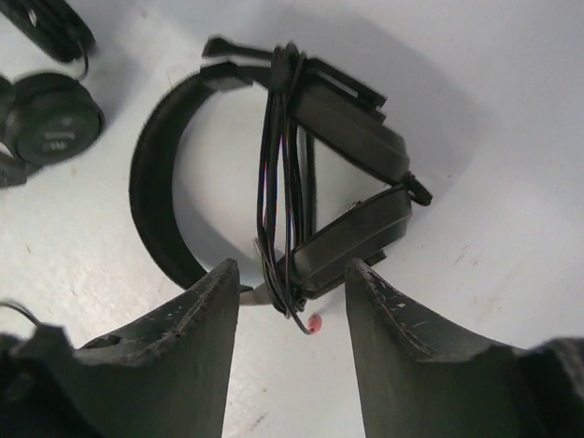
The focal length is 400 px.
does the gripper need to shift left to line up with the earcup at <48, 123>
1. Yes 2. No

1

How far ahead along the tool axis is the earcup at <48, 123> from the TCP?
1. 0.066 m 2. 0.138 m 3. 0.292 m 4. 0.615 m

2

